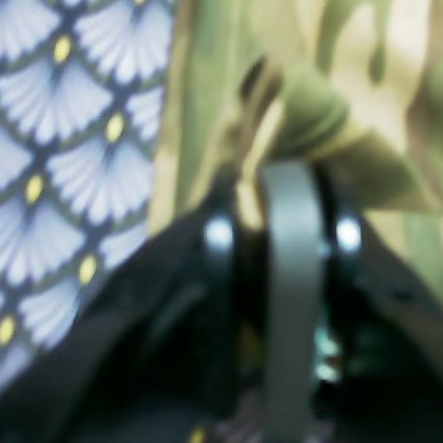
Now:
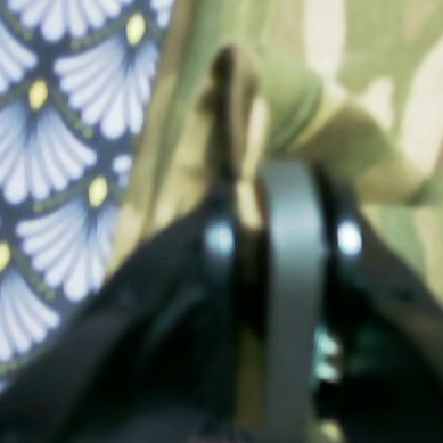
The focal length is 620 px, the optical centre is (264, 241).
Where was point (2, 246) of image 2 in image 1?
[36, 179]
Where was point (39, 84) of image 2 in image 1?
[62, 42]
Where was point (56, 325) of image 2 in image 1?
[84, 245]
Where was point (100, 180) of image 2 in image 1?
[118, 118]
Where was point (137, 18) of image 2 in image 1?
out of view
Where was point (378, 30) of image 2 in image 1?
out of view
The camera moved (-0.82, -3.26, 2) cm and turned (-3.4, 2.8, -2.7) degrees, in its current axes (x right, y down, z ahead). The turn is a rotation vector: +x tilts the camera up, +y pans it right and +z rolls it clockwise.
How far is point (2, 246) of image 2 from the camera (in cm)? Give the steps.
Match in image 1: (36, 179)
Lens distortion: small
Without the rotation = (36, 179) rotated by (3.4, -2.8, 2.7) degrees = (3, 128)
Shift in y = 128 − 246 = -118 px
Pixels from centre = 128 − 241 = -113 px
Depth = (focal length × move down − pixels from centre × move ahead) ÷ shift = (620 × (-3.26) − (-113) × 2) ÷ (-118) = (-2021.2 − (-226)) ÷ (-118) = -1795.2 ÷ (-118) = 15.2 cm
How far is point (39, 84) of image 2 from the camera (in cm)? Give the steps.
Match in image 1: (62, 42)
Lens distortion: small
Without the rotation = (62, 42) rotated by (3.4, -2.8, 2.7) degrees = (34, -14)
Shift in y = -14 − 84 = -98 px
Pixels from centre = -14 − 241 = -255 px
Depth = (focal length × move down − pixels from centre × move ahead) ÷ shift = (620 × (-3.26) − (-255) × 2) ÷ (-98) = (-2021.2 − (-510)) ÷ (-98) = -1511.2 ÷ (-98) = 15.4 cm
